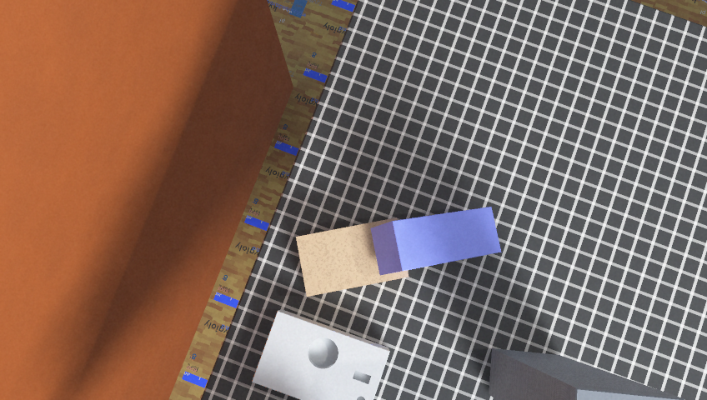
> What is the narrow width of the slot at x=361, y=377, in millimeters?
8 millimeters
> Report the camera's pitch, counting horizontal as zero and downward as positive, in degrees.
83 degrees
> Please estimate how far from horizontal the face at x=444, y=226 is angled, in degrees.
28 degrees
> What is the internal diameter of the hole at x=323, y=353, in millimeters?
30 millimeters
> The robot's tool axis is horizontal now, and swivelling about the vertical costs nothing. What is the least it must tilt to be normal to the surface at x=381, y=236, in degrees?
28 degrees
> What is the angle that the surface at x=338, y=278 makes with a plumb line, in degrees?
90 degrees
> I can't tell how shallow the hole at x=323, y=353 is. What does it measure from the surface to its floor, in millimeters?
14 millimeters
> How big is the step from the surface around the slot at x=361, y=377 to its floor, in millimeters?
6 millimeters
